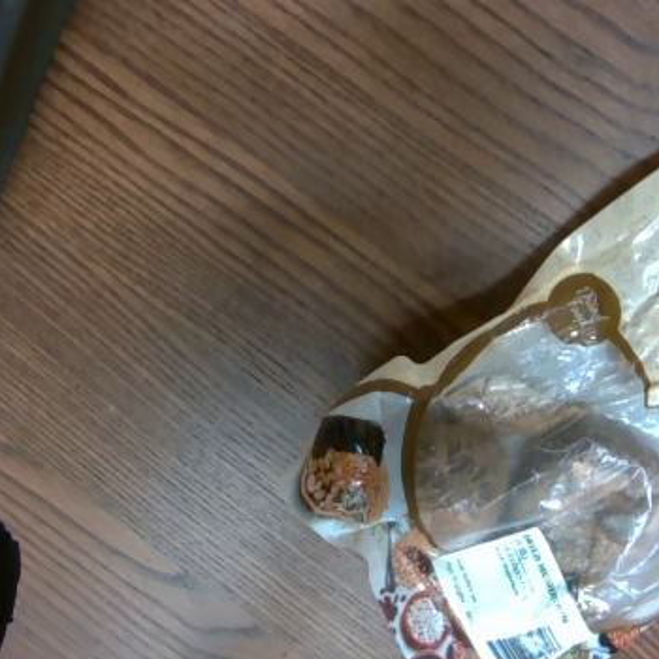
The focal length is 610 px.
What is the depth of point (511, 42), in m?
0.198
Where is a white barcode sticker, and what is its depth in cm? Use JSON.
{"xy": [511, 603], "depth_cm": 20.9}
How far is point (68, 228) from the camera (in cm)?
24.4
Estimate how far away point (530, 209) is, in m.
0.208
